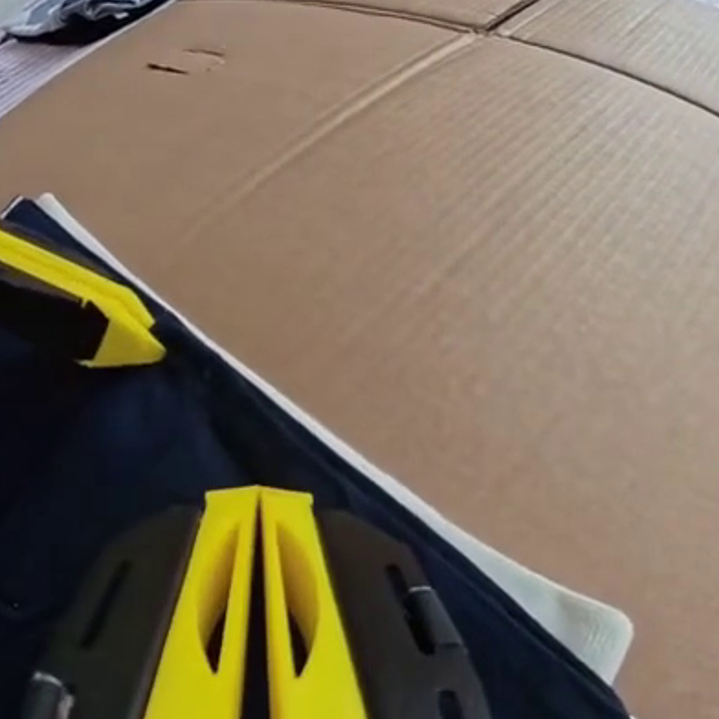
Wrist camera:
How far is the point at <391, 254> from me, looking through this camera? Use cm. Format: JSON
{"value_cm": 37.2}
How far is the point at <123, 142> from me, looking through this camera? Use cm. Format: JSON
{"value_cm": 55.1}
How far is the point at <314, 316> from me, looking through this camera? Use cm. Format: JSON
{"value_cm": 34.7}
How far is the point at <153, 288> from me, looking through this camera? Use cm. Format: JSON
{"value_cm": 38.8}
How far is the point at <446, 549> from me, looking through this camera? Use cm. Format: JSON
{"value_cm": 22.1}
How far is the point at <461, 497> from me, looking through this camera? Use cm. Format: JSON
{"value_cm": 26.4}
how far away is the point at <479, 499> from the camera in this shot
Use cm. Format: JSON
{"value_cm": 26.2}
